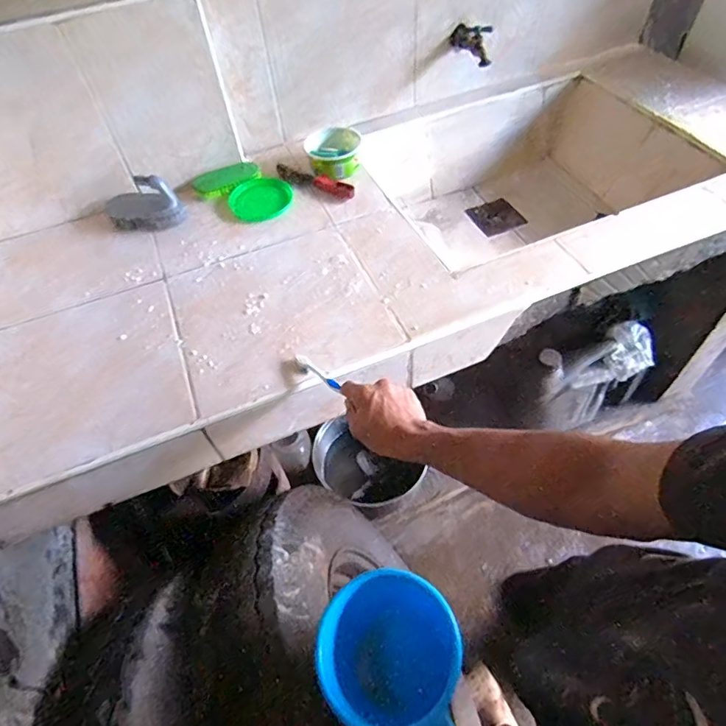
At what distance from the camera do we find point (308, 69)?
3.313ft

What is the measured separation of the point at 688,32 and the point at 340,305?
132.0 cm

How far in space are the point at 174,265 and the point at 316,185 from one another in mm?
313

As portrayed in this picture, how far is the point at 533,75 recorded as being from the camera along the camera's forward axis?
1.217 m

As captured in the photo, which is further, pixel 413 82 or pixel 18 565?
pixel 413 82

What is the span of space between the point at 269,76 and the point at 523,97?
655mm

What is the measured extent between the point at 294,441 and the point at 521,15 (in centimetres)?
113.6

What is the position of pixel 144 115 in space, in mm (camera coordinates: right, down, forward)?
(-392, -445, 887)

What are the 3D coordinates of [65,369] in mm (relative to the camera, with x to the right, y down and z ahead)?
(-443, 10, 734)

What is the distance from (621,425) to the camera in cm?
153.1

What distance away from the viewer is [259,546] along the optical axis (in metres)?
0.742

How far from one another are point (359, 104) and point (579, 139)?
0.577 m

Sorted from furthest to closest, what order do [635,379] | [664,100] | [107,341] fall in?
1. [635,379]
2. [664,100]
3. [107,341]

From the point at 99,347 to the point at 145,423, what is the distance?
0.176m

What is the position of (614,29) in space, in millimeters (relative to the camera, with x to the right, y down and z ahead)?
(668, -885, 1310)

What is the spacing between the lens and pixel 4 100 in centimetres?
80.8

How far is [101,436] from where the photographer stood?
2.156 feet

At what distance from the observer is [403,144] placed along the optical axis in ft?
3.763

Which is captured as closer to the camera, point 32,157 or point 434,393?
point 32,157

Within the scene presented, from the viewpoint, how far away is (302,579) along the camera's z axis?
71.9cm

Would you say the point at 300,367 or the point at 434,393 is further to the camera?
the point at 434,393

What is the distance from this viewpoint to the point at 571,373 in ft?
4.088

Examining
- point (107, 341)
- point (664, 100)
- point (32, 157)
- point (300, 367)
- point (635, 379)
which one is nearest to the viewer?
point (300, 367)
